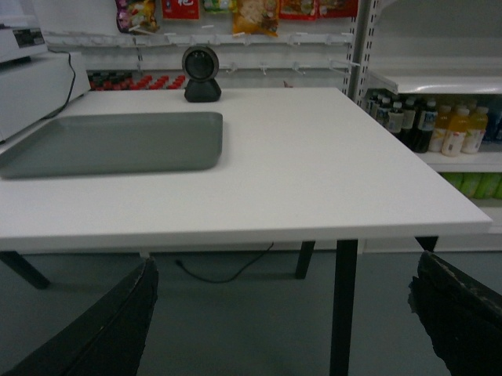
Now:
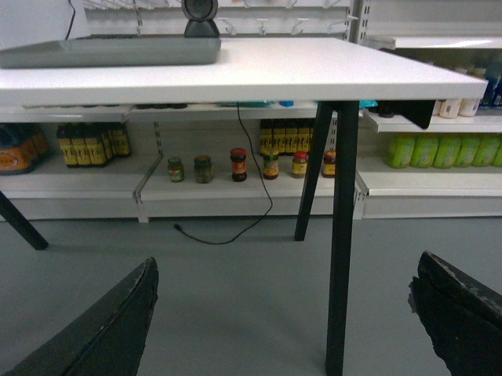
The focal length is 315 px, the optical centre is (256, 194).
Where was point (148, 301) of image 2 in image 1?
on the gripper
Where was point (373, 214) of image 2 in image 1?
[375, 248]
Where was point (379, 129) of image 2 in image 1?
hidden
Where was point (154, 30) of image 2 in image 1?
[155, 65]
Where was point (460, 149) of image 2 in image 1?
[461, 183]
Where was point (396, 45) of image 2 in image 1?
[399, 89]
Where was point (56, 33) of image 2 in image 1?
[56, 100]
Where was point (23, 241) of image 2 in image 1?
[25, 279]
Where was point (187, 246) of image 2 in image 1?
[188, 285]
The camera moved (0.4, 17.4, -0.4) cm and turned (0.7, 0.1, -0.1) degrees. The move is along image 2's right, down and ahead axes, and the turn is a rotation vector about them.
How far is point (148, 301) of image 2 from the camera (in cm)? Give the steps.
Match in image 1: it moves with the camera, so can't triangulate
Depth by eye ≈ 9.1 cm
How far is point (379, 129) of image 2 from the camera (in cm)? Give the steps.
Match in image 1: hidden, so can't triangulate
Depth by eye ≈ 122.7 cm
